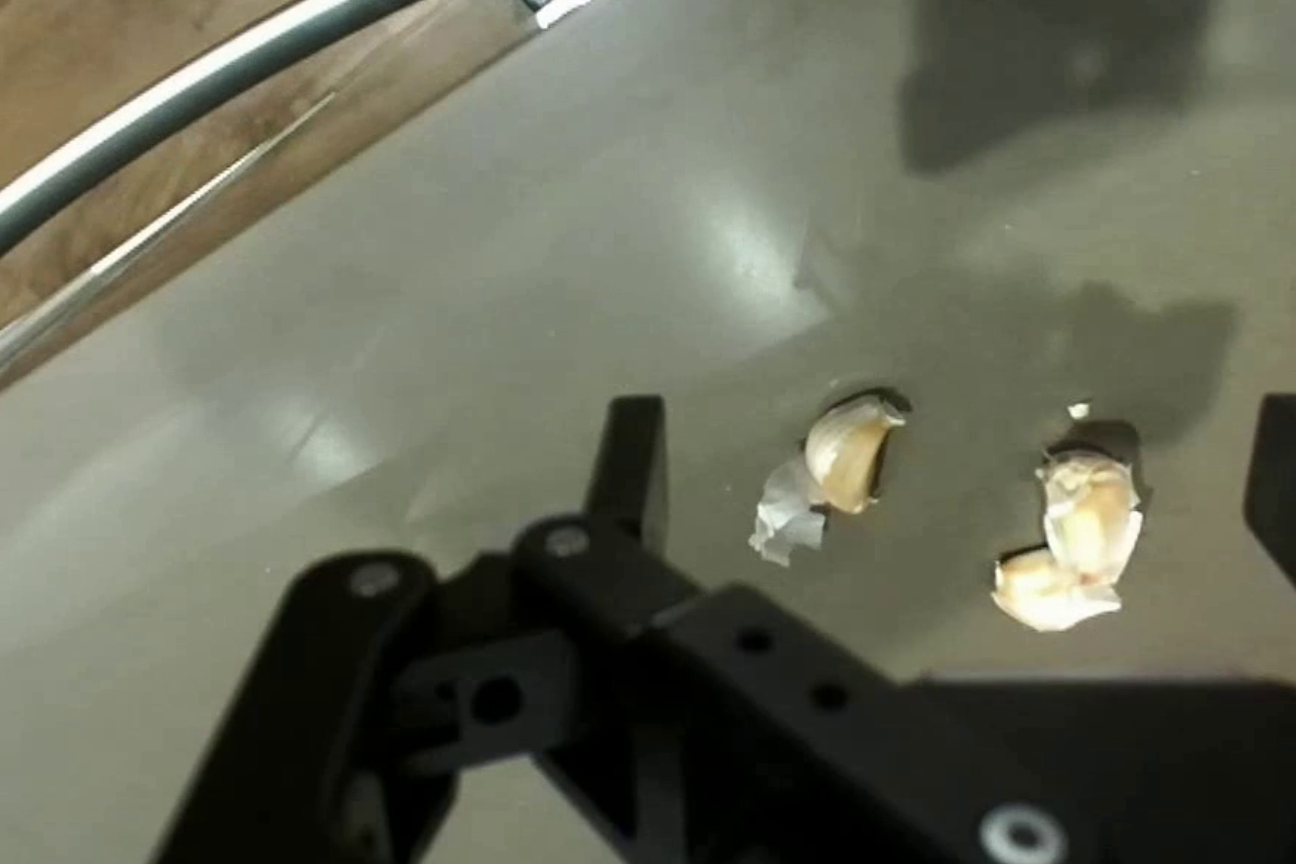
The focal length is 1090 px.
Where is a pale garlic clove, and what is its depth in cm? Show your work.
Position in the image: (851, 430)
Opposite edges: (826, 502), (870, 395)
Apparent size = sqrt((870 - 826)**2 + (502 - 395)**2) = 116 px
True size ~ 2.8 cm
Distance = focal length * true size / apparent size = 1090 * 2.8 / 116 = 26.3 cm
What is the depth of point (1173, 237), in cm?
23.3
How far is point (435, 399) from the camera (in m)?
0.281
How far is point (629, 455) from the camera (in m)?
0.136
